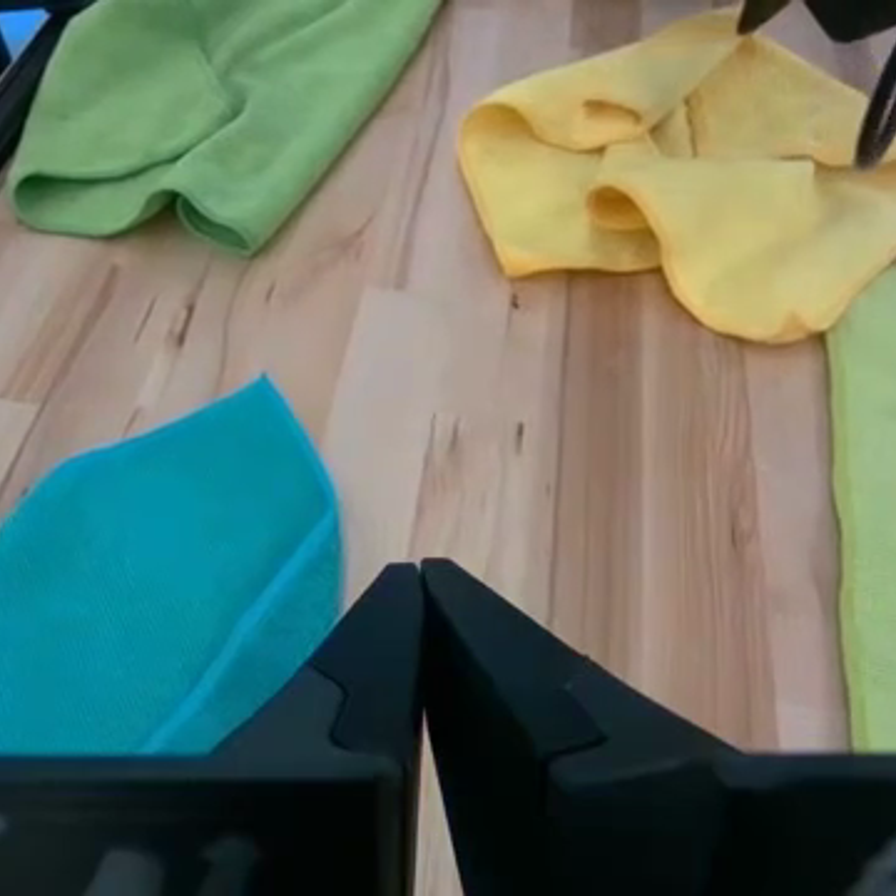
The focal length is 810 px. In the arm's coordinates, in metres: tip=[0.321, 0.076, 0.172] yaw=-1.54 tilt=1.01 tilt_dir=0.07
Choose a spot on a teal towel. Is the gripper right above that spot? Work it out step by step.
Teal towel: at (143, 608)
Going straight down, the gripper lands at: (413, 866)
Gap right in the image ≈ -0.095 m
Gap up in the image ≈ 0.087 m
Image right, in the arm's axes = (cos(yaw), sin(yaw)) = (cos(-1.54), sin(-1.54)) = (0.031, -1.000)
Image up, in the arm's axes = (-sin(yaw), cos(yaw)) = (1.000, 0.031)
Move = gap right * image right + gap up * image up = -0.095 * (0.031, -1.000) + 0.087 * (1.000, 0.031) = (0.084, 0.098) m
Goal = tip + move = (0.321, 0.076) + (0.084, 0.098) = (0.405, 0.174) m
Distance to move = sqrt(0.084^2 + 0.098^2) = 0.129 m
Lined up (within 0.02 m)? 0.129 >= 0.02, so no
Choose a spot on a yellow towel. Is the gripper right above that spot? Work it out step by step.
Yellow towel: at (658, 158)
Going straight down, the gripper lands at: (413, 866)
Gap right in the image ≈ 0.133 m
Gap up in the image ≈ 0.294 m
Image right, in the arm's axes = (cos(yaw), sin(yaw)) = (cos(-1.54), sin(-1.54)) = (0.031, -1.000)
Image up, in the arm's axes = (-sin(yaw), cos(yaw)) = (1.000, 0.031)
Move = gap right * image right + gap up * image up = 0.133 * (0.031, -1.000) + 0.294 * (1.000, 0.031) = (0.298, -0.124) m
Goal = tip + move = (0.321, 0.076) + (0.298, -0.124) = (0.619, -0.048) m
Distance to move = sqrt(0.298^2 + (-0.124)^2) = 0.323 m
Lined up (within 0.02 m)? 0.323 >= 0.02, so no
